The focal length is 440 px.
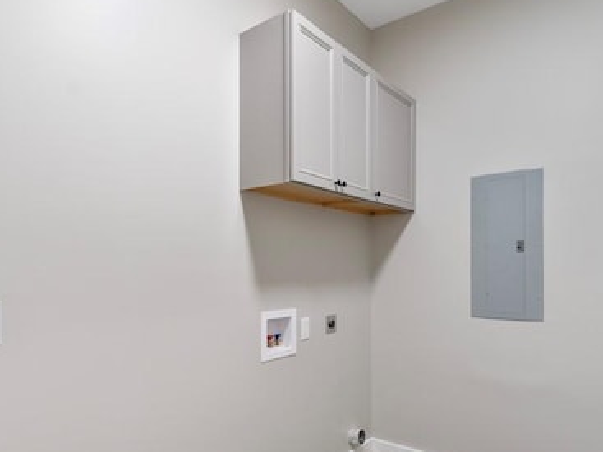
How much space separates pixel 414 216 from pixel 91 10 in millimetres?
2095

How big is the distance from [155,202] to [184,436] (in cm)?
95

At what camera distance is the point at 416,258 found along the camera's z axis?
2858mm

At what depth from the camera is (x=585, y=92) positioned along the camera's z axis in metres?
2.43

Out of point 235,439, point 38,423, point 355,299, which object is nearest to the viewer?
point 38,423

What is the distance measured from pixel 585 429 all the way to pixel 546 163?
141cm

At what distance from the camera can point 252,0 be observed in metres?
2.20

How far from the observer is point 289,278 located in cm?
230

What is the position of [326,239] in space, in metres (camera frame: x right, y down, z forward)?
(0.14, 0.09, 2.60)

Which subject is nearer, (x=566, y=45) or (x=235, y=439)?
(x=235, y=439)

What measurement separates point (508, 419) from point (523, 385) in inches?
8.7

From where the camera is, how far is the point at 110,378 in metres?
1.44

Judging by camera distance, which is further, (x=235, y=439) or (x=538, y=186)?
(x=538, y=186)

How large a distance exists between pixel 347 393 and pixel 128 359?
64.1 inches

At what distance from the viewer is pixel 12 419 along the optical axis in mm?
1178

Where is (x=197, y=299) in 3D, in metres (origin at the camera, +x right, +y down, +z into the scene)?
(-0.44, 0.32, 1.78)

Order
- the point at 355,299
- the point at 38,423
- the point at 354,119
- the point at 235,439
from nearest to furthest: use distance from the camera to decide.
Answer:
the point at 38,423
the point at 235,439
the point at 354,119
the point at 355,299

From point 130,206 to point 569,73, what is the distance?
2.32 metres

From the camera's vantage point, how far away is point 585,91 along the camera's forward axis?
2.43m

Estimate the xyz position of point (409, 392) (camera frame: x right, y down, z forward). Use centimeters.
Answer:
(70, 110, 280)

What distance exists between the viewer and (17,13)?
4.31 feet

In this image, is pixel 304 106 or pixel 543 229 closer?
pixel 304 106

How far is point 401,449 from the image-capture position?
278 cm
